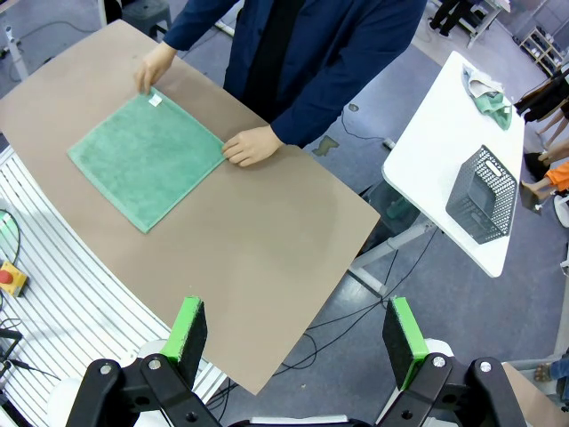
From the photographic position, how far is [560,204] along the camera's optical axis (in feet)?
9.041

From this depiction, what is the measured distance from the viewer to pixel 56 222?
30.91 inches

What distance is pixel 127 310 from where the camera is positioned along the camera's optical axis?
0.769 m

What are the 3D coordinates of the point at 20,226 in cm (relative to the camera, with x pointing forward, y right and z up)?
(74.6, -80.6, -1.5)

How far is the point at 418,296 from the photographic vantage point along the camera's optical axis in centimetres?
186.4

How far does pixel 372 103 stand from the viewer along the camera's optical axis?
7.799 ft

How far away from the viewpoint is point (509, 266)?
219.8 cm

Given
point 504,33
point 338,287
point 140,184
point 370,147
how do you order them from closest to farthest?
point 140,184 < point 338,287 < point 370,147 < point 504,33

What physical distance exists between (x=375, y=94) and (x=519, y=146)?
4.469 ft

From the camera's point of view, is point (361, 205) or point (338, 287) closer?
point (361, 205)

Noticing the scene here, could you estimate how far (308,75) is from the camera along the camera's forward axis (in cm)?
81.0

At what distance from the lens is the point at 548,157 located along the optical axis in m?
2.542

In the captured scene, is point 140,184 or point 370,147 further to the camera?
point 370,147

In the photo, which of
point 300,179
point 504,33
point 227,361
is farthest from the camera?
point 504,33

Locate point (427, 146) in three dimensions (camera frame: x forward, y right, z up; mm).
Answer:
(1094, 524, 277)

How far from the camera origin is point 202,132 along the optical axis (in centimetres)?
85.7

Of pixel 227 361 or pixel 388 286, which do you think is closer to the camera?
pixel 227 361

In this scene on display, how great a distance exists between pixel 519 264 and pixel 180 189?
2.744 meters

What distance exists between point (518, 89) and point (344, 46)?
4536mm

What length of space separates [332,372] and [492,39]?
18.099 feet

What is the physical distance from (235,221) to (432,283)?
1616mm

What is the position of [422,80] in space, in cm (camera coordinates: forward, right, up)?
(274.2, 133.6, 137.0)

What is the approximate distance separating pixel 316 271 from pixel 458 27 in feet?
15.786
